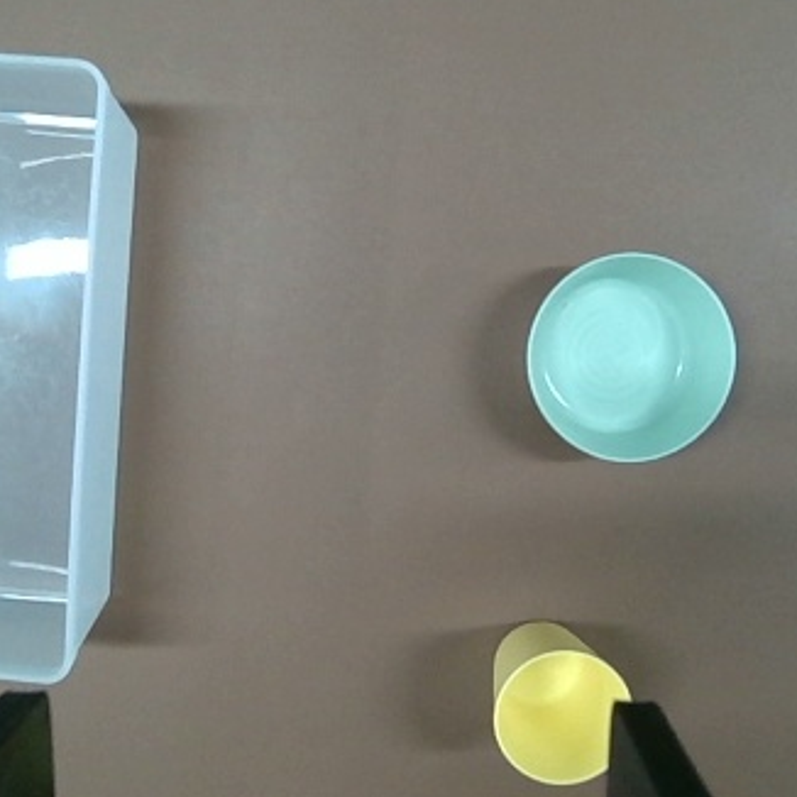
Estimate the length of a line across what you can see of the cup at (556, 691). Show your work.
True span ≈ 8.0 cm
Opposite edges: (527, 776), (576, 637)
Apparent span = √((576 - 527)² + (776 - 637)²) = 147 px
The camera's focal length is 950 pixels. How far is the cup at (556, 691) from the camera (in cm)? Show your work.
Depth = focal length · true span / apparent span = 950 · 8.0 / 147 = 51.7 cm
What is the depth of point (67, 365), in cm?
58.2
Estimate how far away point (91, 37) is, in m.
0.567
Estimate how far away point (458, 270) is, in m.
0.581
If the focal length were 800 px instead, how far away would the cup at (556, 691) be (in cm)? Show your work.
Depth = focal length · true span / apparent span = 800 · 8.0 / 147 = 43.5 cm
